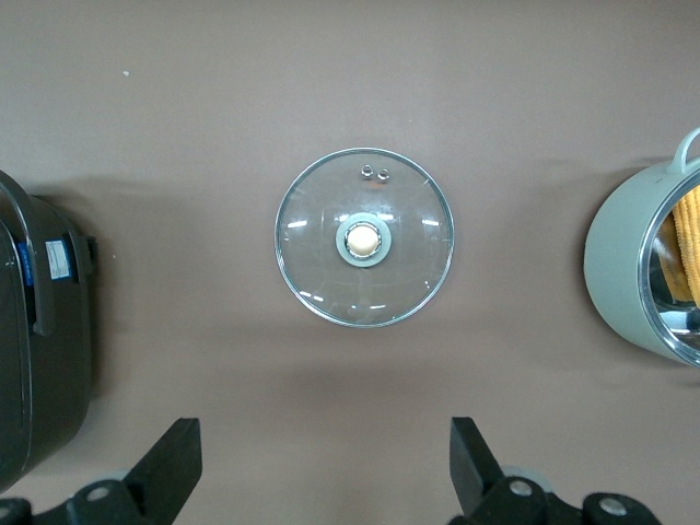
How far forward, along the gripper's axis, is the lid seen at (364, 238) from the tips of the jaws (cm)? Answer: 36.9 cm.
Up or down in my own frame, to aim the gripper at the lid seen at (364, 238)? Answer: Up.
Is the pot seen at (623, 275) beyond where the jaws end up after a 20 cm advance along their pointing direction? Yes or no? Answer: Yes.
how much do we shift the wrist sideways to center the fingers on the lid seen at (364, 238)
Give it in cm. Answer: 2.4 cm right.
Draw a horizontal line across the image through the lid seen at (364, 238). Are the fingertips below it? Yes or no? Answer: Yes.
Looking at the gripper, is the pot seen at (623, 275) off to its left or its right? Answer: Right.
